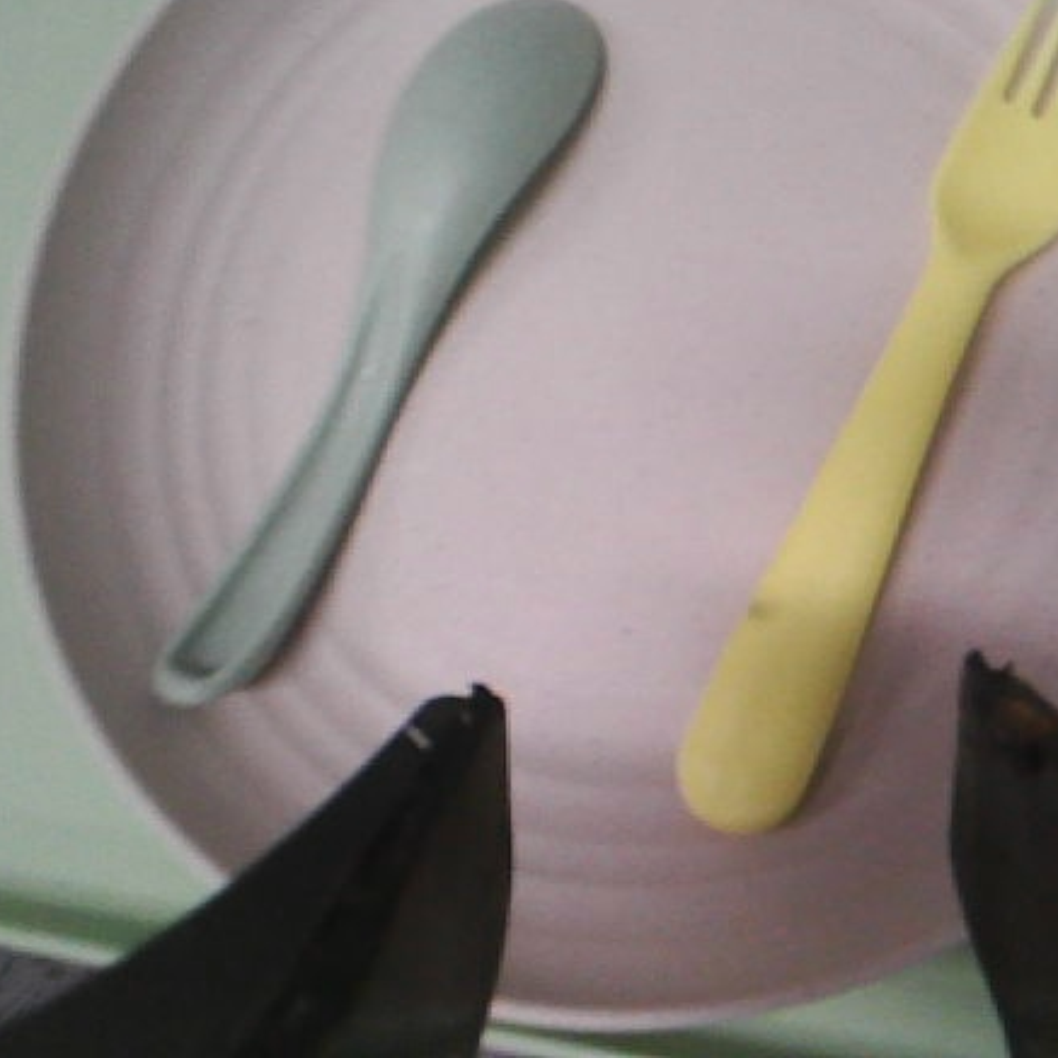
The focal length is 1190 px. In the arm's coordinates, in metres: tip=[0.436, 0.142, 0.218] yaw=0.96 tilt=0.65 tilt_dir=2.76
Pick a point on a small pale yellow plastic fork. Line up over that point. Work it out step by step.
Small pale yellow plastic fork: at (1018, 161)
Spot straight below the gripper: (818, 779)
Offset right in the picture ≈ 0.041 m
Offset up in the picture ≈ 0.108 m
Picture right, in the arm's axes = (cos(yaw), sin(yaw)) = (cos(0.96), sin(0.96)) = (0.574, 0.819)
Picture up, in the arm's axes = (-sin(yaw), cos(yaw)) = (-0.819, 0.574)
Move = offset right × picture right + offset up × picture up = 0.041 × (0.574, 0.819) + 0.108 × (-0.819, 0.574) = (-0.065, 0.096) m
Goal = tip + move = (0.436, 0.142) + (-0.065, 0.096) = (0.371, 0.238) m
Length of the move = √((-0.065)² + 0.096²) = 0.116 m
Already lined up (within 0.02 m)? 0.116 ≥ 0.02, so no
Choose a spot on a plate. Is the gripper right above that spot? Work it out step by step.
Plate: at (642, 378)
Spot straight below the gripper: (818, 779)
Offset right in the picture ≈ -0.030 m
Offset up in the picture ≈ 0.073 m
Picture right, in the arm's axes = (cos(yaw), sin(yaw)) = (cos(0.96), sin(0.96)) = (0.574, 0.819)
Picture up, in the arm's axes = (-sin(yaw), cos(yaw)) = (-0.819, 0.574)
Move = offset right × picture right + offset up × picture up = -0.030 × (0.574, 0.819) + 0.073 × (-0.819, 0.574) = (-0.077, 0.017) m
Goal = tip + move = (0.436, 0.142) + (-0.077, 0.017) = (0.359, 0.159) m
Length of the move = √((-0.077)² + 0.017²) = 0.079 m
Lined up (within 0.02 m)? 0.079 ≥ 0.02, so no
